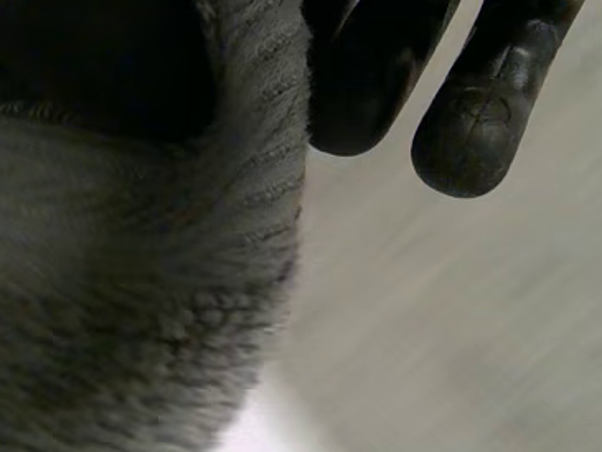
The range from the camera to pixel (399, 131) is 566 millimetres.
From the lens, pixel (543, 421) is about 549 millimetres away.
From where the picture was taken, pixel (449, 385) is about 564 millimetres away.
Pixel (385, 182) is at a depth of 570 millimetres.
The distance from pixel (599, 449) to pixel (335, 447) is 214 millimetres.
